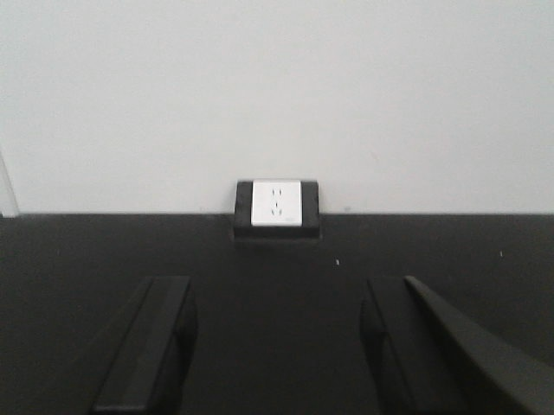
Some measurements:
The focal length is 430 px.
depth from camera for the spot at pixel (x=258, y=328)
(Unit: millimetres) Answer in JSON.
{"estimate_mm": 549}
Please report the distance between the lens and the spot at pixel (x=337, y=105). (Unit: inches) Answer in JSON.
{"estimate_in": 28.2}
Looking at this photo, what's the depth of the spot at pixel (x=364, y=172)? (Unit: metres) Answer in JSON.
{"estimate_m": 0.769}
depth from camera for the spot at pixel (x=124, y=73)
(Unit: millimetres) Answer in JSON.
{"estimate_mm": 703}
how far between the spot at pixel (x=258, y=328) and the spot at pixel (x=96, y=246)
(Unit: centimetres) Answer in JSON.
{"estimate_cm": 33.6}
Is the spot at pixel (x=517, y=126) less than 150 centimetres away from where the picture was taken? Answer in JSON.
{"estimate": true}
